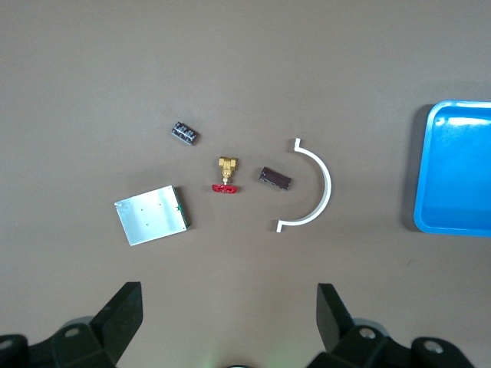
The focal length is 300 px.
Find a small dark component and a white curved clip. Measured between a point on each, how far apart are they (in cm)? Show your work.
Small dark component: pixel (270, 176), depth ≈ 60.9 cm
White curved clip: pixel (327, 184), depth ≈ 60.5 cm
Gap in the image plane ≈ 11.8 cm
Depth gap = 60.9 - 60.5 = 0.4 cm
Total distance = √(gap in the image plane² + depth gap²) = √(11.8² + 0.4²) = 11.8 cm
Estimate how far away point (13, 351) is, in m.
0.094
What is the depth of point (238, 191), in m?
0.638
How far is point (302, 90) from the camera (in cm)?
60.2
